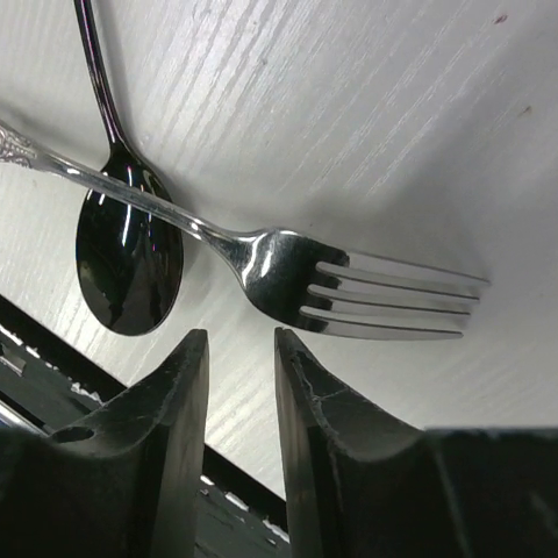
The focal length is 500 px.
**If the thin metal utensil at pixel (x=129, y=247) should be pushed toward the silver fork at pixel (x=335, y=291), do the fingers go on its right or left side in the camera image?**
Left

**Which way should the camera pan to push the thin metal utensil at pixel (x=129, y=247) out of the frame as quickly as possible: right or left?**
Right

